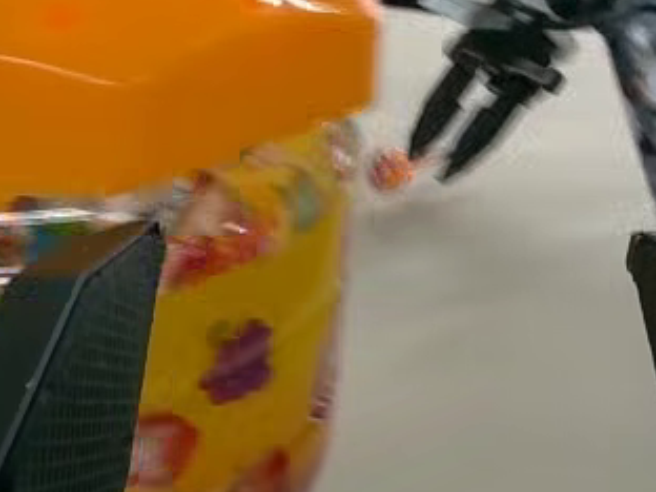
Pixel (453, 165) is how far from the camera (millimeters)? 495 mm.
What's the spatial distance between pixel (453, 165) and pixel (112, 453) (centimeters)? I get 42.9 cm.
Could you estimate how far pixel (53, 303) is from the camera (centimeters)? Close to 7.3 cm.
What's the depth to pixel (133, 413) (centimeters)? Approximately 9.2 cm.
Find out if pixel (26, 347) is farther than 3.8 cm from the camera yes
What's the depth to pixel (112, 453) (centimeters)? Estimated at 8.3 cm.
